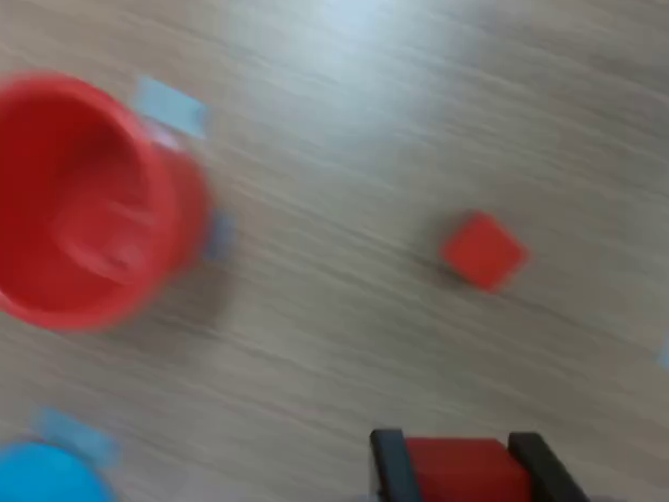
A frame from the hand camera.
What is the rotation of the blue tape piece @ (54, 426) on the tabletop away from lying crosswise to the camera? 22°
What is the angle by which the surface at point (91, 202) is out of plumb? 82°
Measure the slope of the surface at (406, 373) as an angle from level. 0°
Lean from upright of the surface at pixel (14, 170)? 5°
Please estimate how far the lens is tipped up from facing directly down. 10°
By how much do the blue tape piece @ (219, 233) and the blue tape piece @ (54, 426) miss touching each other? 108 mm
